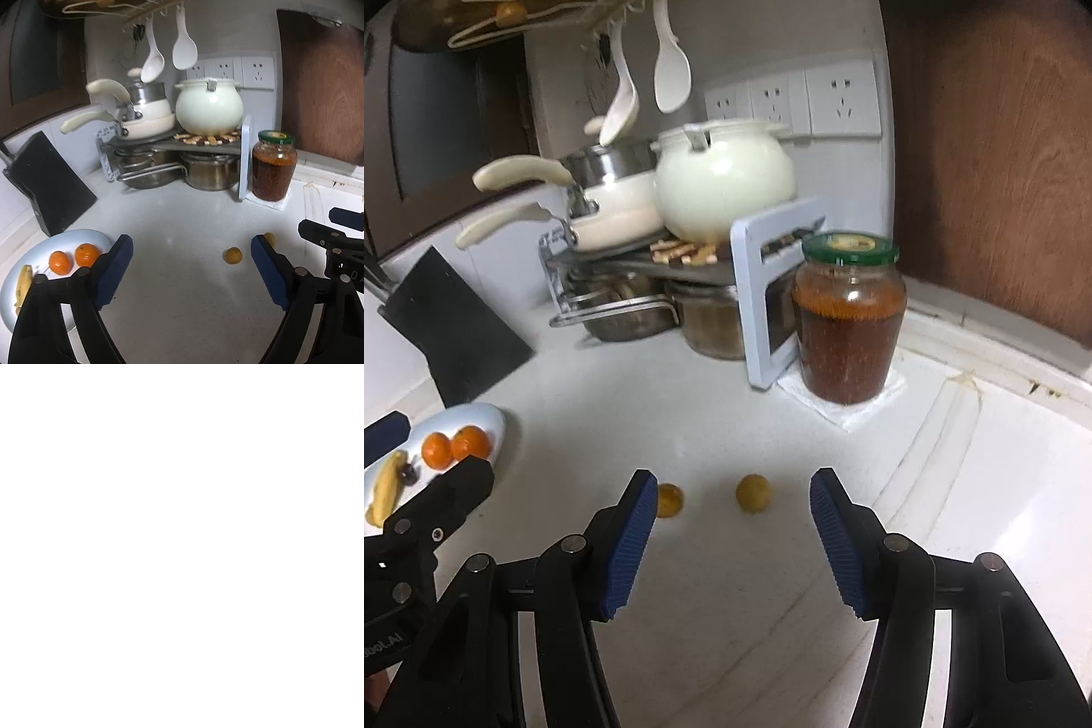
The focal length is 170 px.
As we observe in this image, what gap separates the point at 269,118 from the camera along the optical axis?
1.320 ft

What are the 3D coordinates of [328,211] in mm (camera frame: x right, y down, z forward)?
(341, 64, 290)

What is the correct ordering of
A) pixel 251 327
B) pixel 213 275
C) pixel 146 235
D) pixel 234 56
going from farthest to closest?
pixel 234 56, pixel 146 235, pixel 213 275, pixel 251 327

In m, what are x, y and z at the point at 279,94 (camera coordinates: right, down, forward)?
(0.247, -0.234, 0.353)

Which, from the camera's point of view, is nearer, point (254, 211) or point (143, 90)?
point (254, 211)

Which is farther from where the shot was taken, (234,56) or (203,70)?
(203,70)

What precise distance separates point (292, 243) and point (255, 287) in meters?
0.117

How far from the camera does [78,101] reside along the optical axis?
1.510 ft

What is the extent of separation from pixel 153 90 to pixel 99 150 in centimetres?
22.6

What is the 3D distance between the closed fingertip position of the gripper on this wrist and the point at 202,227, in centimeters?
19.6

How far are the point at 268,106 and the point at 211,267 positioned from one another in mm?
412

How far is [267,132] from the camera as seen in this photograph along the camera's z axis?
326 millimetres

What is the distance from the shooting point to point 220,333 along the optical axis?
0.145m

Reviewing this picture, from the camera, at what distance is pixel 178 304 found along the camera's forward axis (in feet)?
0.621

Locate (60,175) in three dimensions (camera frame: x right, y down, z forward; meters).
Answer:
(-0.274, -0.017, 0.318)

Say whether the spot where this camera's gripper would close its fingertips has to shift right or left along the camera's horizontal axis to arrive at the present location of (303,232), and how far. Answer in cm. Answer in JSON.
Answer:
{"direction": "right", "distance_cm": 10.5}

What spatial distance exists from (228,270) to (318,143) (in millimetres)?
375

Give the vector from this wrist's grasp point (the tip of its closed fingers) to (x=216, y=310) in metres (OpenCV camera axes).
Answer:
(0.036, 0.126, 0.047)

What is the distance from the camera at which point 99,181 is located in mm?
523

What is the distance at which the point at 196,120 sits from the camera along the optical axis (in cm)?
34.9

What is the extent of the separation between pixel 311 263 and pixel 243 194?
0.645ft

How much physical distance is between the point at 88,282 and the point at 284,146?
35.5 centimetres

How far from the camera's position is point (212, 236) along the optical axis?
0.961ft

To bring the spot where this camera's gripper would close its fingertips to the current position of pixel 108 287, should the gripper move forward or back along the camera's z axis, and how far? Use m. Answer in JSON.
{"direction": "back", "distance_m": 0.059}

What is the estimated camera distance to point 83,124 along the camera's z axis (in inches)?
11.97

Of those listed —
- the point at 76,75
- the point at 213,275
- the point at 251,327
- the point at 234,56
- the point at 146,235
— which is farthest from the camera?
the point at 76,75

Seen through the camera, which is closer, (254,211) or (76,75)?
(254,211)
